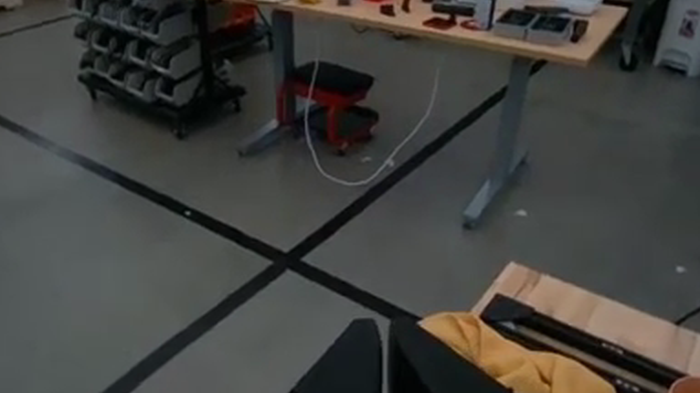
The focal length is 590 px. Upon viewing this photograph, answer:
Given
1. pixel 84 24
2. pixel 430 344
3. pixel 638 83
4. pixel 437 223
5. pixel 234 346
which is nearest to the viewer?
pixel 430 344

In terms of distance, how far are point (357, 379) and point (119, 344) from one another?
2.100m

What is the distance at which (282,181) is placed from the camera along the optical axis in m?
2.951

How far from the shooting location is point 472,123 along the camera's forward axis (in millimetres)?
3549

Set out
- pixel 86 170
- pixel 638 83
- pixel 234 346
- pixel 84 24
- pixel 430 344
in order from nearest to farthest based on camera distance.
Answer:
pixel 430 344 < pixel 234 346 < pixel 86 170 < pixel 84 24 < pixel 638 83

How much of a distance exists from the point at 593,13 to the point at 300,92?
4.933ft

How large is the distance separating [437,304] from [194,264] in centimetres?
97.6

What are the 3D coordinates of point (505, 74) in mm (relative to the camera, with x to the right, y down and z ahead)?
(1072, -838, 4206)

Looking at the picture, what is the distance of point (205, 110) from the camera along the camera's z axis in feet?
11.716

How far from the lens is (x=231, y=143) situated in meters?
3.282

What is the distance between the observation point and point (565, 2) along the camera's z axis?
2524 mm

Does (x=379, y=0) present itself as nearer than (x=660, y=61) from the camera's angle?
Yes

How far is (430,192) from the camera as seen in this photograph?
289.3 centimetres

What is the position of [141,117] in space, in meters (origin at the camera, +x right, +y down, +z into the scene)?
(-1.226, -0.457, 3.505)

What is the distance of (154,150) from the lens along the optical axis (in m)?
3.185

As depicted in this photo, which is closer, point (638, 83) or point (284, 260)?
point (284, 260)

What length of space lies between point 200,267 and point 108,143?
1.269 metres

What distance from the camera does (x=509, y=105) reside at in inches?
100.79

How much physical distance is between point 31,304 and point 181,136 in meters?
1.430

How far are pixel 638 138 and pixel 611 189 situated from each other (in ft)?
2.180

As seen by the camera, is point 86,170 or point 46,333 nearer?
point 46,333

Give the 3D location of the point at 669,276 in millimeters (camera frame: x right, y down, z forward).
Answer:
(1275, 323, 2355)

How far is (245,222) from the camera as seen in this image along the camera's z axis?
263.9 cm
